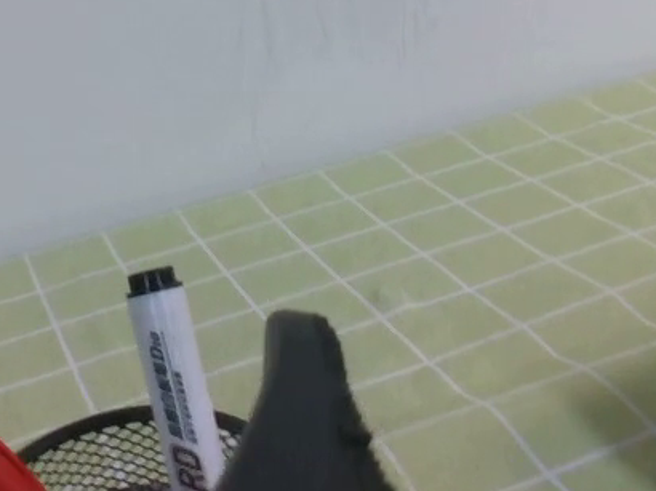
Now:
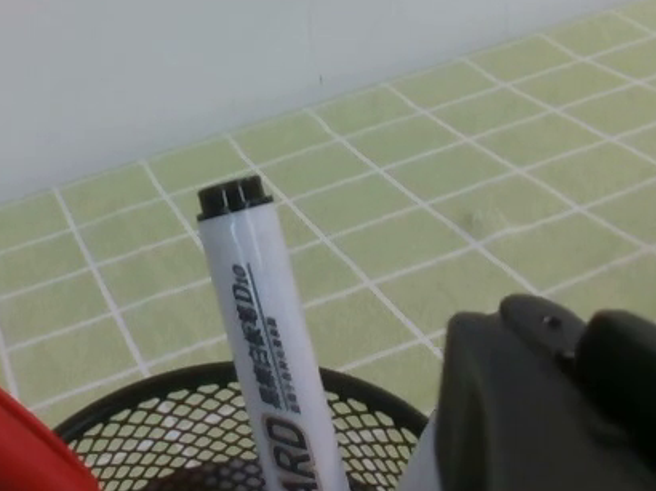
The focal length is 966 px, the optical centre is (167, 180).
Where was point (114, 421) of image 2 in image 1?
[61, 449]
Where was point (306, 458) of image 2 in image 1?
[201, 477]
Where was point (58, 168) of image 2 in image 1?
[28, 236]
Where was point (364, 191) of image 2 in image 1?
[292, 266]
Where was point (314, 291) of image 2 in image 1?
[245, 352]
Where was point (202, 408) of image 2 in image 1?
[129, 441]
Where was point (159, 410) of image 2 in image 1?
[96, 441]
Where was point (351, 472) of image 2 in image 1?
out of view
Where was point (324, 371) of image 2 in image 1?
[218, 414]
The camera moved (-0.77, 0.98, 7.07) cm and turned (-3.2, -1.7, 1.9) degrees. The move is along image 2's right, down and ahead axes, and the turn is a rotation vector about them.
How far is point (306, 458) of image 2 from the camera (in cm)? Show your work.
Match in image 1: (201, 477)
Lens distortion: small
Without the rotation = (201, 477) rotated by (3.2, 1.7, -1.9) degrees = (238, 418)
Parallax in x = 238 - 306 = -68 px
Pixels from centre = 238 - 167 = 71 px
Depth = (focal length * move right - pixels from centre * move ahead) / parallax = (966 * (-0.77) - 71 * 7.07) / (-68) = (-743.82 - 501.97) / (-68) = -1245.79 / (-68) = 18.3 cm
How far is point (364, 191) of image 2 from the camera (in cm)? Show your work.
Match in image 1: (292, 266)
Lens distortion: small
Without the rotation = (292, 266) rotated by (3.2, 1.7, -1.9) degrees = (323, 207)
Parallax in x = 323 - 364 = -41 px
Pixels from centre = 323 - 167 = 156 px
Depth = (focal length * move right - pixels from centre * move ahead) / parallax = (966 * (-0.77) - 156 * 7.07) / (-41) = (-743.82 - 1102.92) / (-41) = -1846.74 / (-41) = 45.0 cm
